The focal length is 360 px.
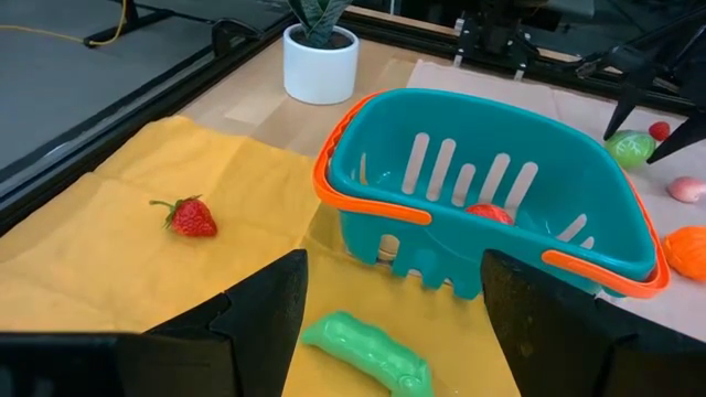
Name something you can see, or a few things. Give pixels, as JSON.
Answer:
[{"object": "teal basket", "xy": [375, 189]}]

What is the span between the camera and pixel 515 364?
0.08m

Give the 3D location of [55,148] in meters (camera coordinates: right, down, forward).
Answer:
(-1.267, -0.226, 1.490)

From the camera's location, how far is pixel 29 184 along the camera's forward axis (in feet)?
0.96

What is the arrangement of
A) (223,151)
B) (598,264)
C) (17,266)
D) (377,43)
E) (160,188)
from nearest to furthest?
1. (598,264)
2. (17,266)
3. (160,188)
4. (223,151)
5. (377,43)

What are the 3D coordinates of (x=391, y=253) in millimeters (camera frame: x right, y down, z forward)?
(26, 37, 262)

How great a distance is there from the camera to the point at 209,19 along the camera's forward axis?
2712 millimetres

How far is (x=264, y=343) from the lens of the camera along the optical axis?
70 mm

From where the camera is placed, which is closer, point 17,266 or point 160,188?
point 17,266

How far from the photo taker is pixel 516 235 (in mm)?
195

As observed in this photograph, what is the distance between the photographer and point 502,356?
85mm

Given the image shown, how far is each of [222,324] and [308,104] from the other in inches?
17.11

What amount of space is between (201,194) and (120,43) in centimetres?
260.3

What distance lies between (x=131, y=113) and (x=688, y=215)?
2.037 feet

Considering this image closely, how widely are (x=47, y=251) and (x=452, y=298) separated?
0.31m

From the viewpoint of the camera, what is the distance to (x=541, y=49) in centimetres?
67.4

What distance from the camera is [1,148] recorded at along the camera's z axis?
1.49 m

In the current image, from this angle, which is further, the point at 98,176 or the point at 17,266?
the point at 98,176
